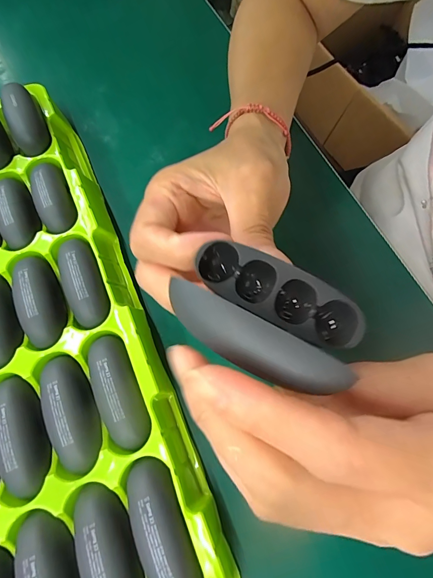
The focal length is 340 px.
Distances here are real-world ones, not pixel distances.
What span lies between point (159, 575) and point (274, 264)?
0.501 feet

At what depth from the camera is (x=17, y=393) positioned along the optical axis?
197mm

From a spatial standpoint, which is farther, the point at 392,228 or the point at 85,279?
the point at 392,228

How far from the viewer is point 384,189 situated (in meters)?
0.37

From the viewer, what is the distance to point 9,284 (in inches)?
8.84

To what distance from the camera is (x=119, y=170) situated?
285 millimetres

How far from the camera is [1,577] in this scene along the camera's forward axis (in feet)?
0.55

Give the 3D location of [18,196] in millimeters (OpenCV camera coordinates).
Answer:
(-147, -69, 237)

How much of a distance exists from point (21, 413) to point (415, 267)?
0.34 meters

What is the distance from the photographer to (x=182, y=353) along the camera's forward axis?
119 mm

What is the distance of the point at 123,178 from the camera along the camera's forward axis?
0.926 ft

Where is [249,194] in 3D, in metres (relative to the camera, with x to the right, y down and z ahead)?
(0.015, -0.045, 0.159)

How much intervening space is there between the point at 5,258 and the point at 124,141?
0.484 ft

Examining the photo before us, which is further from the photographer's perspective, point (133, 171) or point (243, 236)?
point (133, 171)

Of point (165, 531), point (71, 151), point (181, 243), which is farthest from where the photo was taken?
point (71, 151)

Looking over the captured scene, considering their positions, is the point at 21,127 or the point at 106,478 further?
the point at 21,127

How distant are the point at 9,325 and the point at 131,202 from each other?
135 millimetres

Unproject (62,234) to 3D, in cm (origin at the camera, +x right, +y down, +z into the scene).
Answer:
(-11.0, -4.0, 23.0)

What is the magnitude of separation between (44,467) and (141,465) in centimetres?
5.7

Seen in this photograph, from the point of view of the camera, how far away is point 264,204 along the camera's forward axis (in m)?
0.16

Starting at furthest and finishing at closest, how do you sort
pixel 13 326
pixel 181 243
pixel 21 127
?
pixel 21 127 > pixel 13 326 > pixel 181 243

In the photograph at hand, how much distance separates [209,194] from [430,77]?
0.92 metres

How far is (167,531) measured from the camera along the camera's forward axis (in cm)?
16.7
